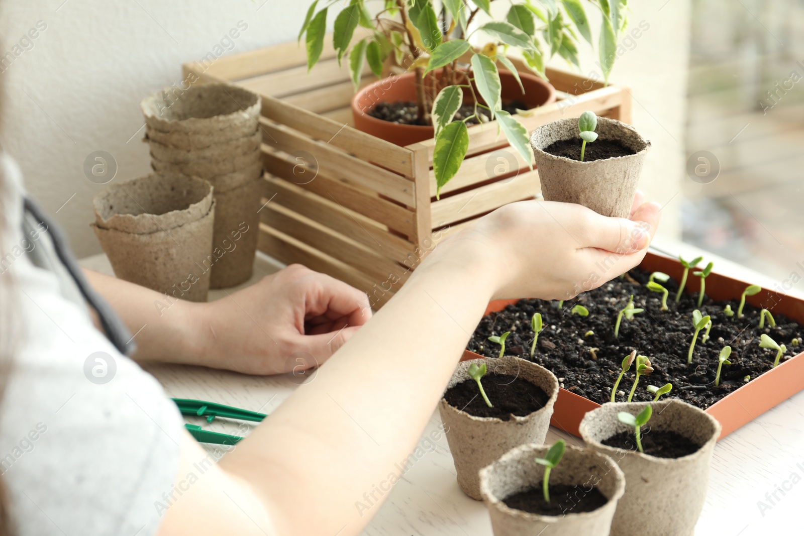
**Question:** Farther one, the stack of peat pots near (214,159) or the point at (217,419)?
**Answer:** the stack of peat pots near (214,159)

**Question:** What's the depth to the terracotta flower pot near (408,94)?
**Answer:** 36.9 inches

**Question:** Tell me which of the point at (503,322) and the point at (498,392) sits nearer to the lens.
**Answer:** the point at (498,392)

**Question:** Check: the point at (108,226) nearer than 10 inches to camera?
**Answer:** nope

**Question:** Along the viewing direction, how far away is the wooden crate near (373,176)?
**Answer:** 31.3 inches

